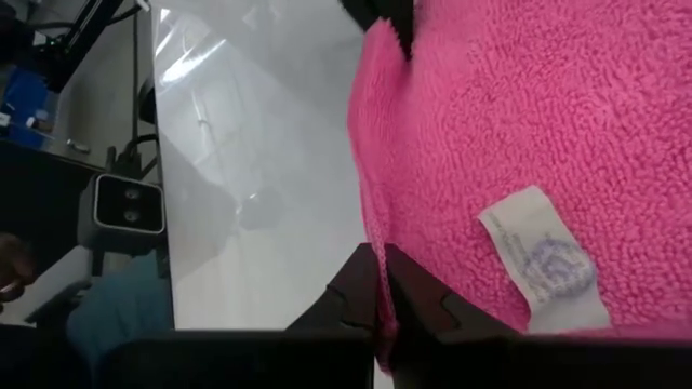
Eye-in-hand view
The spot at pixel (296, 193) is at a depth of 0.196 metres.
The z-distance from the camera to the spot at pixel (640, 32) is 0.121 metres.
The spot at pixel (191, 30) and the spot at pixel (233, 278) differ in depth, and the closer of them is the spot at pixel (233, 278).
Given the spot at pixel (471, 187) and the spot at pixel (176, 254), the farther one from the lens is the spot at pixel (176, 254).
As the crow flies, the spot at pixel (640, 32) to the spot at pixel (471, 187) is 0.078 metres.
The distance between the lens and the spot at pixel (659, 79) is 0.114 metres.
